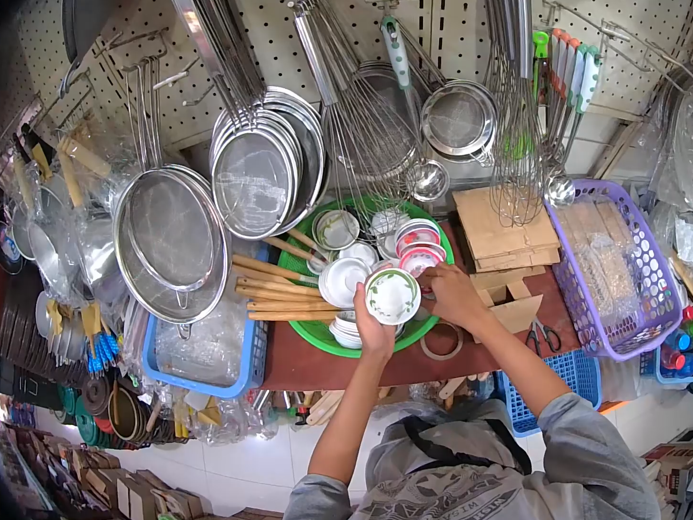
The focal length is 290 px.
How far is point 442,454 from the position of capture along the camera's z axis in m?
0.357

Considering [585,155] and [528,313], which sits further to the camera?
[585,155]

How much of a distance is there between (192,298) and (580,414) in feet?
1.888

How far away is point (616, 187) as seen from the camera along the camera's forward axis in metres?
0.529

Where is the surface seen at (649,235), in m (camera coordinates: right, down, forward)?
(0.774, -0.063, 0.448)

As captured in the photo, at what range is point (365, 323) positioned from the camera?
0.427m

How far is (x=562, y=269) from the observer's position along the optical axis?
541mm

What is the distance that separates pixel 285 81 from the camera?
0.386 meters

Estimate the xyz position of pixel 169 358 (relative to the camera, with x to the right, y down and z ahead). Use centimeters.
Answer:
(-44.1, 23.4, 59.0)

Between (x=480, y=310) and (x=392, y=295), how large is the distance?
14.5 centimetres

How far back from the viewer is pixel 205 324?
62.5 cm

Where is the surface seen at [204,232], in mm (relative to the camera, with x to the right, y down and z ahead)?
(-196, -36, 367)

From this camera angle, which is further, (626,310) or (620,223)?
(620,223)

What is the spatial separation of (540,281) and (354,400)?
1.760 ft

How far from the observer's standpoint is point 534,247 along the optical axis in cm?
50.8

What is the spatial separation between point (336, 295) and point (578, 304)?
1.718 ft

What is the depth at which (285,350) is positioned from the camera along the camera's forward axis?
0.660 m

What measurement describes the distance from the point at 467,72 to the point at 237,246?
55.0cm

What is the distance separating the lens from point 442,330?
59.9cm

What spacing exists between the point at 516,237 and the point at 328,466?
0.538 metres
